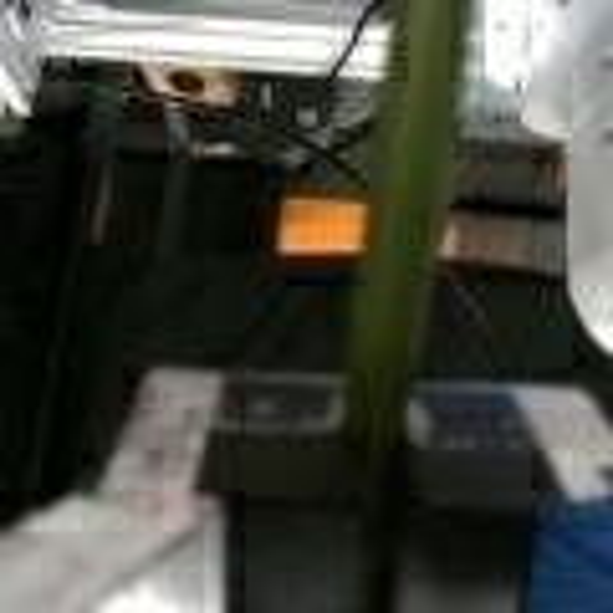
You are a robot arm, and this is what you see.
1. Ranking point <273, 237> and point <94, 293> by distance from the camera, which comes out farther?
point <273, 237>
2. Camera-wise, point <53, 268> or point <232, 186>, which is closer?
point <53, 268>
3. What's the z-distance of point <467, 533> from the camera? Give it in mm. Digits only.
56
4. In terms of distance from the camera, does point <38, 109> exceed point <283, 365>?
Yes
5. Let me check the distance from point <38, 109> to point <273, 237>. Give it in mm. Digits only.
807
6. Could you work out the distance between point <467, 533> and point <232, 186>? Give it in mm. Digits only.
2081
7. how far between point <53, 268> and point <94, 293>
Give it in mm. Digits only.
64
